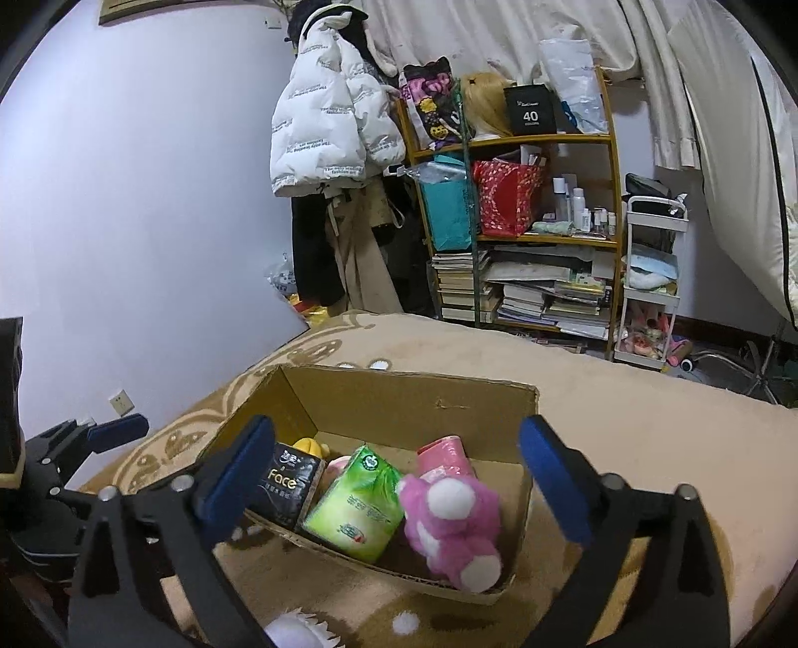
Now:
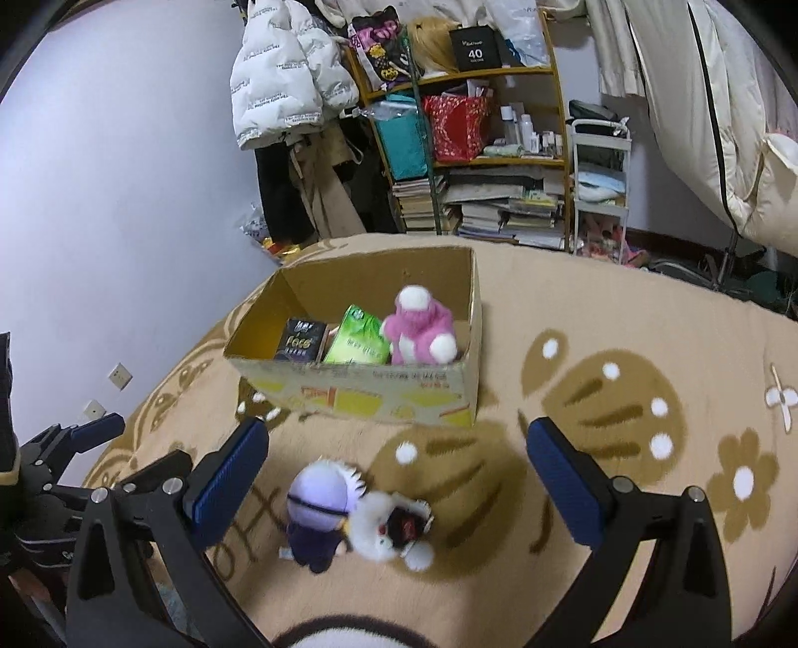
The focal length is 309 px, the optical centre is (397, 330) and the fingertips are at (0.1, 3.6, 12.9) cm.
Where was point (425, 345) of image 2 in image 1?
[454, 563]
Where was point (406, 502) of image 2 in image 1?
out of view
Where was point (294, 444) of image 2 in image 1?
[273, 575]
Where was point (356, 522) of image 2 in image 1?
out of view
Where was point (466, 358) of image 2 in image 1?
[509, 582]
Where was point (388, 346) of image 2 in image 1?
[402, 512]
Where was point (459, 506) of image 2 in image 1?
out of view
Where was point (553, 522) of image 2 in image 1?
out of view
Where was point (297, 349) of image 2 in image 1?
[279, 489]
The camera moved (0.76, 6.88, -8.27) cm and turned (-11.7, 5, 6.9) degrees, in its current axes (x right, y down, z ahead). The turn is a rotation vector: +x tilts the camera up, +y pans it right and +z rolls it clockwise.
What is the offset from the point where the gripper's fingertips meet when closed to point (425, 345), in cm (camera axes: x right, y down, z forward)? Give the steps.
Match in image 1: (454, 563)
Lens distortion: too large to triangulate
Depth by eye: about 21.2 cm
Right of the camera = (x - centre x) * depth / focal length = (425 - 397) * 21.2 / 309 = 1.9 cm
Down from the camera = (y - centre y) * depth / focal length = (345 - 330) * 21.2 / 309 = 1.0 cm
Offset = (right, down, depth) - fingertips = (1.9, 1.0, 21.2) - (0.1, 3.6, 12.9) = (1.8, -2.6, 8.3) cm
Between the fingers? no
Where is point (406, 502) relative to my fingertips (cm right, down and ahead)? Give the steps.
Match in image 1: out of view, so can't triangulate
Depth by eye: about 23.4 cm
Right of the camera: about 0.7 cm
Down from the camera: about 14.6 cm
Offset = (right, down, depth) - fingertips = (0.7, 14.6, 23.4) - (0.1, 3.6, 12.9) = (0.6, 11.0, 10.5) cm
Between the fingers? no
